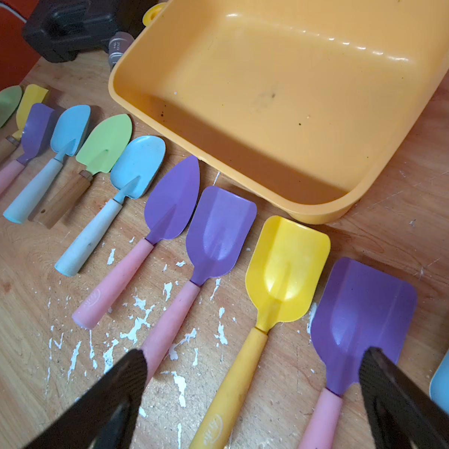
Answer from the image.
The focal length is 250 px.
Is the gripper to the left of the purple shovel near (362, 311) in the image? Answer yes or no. yes
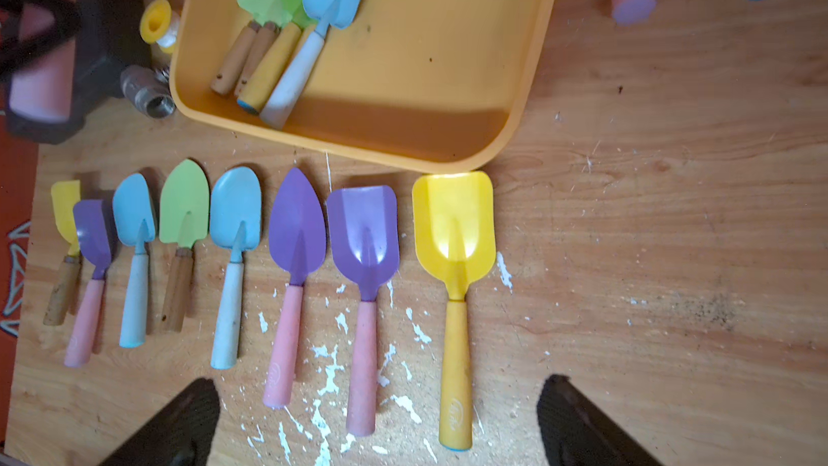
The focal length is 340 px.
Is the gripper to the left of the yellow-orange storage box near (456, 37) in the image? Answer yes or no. yes
